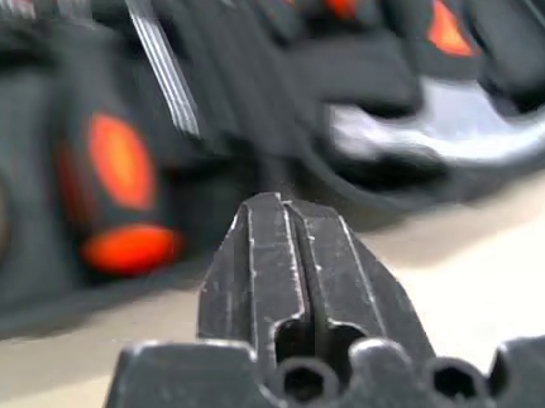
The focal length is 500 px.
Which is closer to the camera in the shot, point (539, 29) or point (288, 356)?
point (288, 356)

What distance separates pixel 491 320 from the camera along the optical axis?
0.167 metres

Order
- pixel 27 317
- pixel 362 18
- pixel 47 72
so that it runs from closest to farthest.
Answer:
pixel 27 317, pixel 47 72, pixel 362 18

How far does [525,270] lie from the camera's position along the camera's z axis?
17.9cm

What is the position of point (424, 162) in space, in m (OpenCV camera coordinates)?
(0.051, -0.014, 0.170)

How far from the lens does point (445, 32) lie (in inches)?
7.70

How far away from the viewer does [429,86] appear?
188 mm

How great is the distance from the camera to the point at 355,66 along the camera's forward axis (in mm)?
186

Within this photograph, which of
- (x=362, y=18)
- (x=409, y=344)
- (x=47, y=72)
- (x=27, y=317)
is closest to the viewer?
(x=409, y=344)

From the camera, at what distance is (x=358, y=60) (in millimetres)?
188

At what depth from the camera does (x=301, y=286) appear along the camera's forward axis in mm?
70

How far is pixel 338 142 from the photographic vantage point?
0.168 m

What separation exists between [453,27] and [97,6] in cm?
13.5

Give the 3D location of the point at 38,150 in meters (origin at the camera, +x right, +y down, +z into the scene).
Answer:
(-0.070, -0.016, 0.147)

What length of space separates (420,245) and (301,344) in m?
0.121

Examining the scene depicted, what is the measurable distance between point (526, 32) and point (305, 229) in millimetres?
183

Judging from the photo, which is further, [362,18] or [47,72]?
[362,18]

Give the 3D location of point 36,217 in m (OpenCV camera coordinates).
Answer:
(-0.067, 0.004, 0.139)

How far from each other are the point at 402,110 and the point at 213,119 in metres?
0.068

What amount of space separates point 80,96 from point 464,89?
0.453ft

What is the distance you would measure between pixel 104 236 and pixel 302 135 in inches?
2.74

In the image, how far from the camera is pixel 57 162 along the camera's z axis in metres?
0.147
